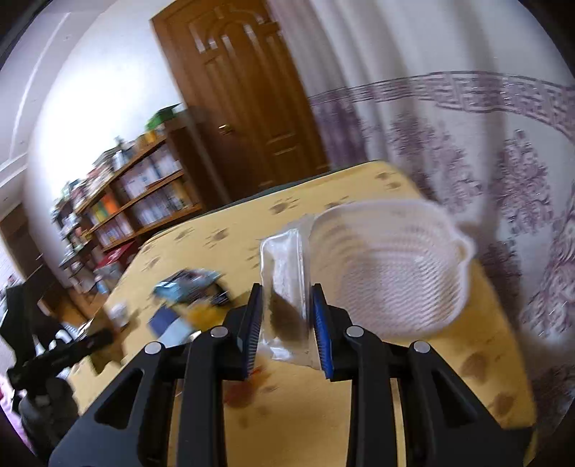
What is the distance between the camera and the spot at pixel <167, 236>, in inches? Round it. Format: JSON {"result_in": 25}
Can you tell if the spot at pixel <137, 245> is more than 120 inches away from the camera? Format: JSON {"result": false}
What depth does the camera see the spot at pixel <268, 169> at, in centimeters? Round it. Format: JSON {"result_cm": 144}
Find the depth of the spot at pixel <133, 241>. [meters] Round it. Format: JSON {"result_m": 1.60}
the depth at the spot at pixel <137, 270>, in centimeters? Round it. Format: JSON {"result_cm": 54}
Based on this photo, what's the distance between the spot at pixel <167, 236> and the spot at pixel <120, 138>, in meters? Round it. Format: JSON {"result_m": 1.44}
